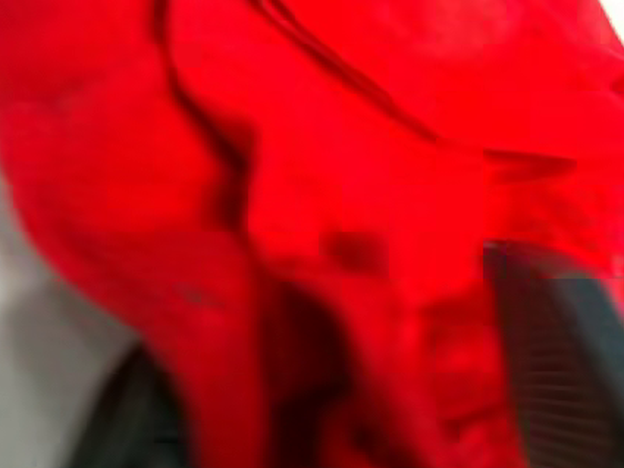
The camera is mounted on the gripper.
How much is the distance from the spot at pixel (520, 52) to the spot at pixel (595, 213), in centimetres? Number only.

5.8

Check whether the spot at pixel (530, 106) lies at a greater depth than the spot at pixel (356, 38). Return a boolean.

True

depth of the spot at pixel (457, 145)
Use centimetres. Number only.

16.2

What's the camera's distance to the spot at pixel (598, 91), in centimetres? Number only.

19.4

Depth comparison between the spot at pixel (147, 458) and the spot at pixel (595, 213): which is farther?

spot at pixel (595, 213)

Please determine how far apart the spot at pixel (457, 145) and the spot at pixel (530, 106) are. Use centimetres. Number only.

3.6

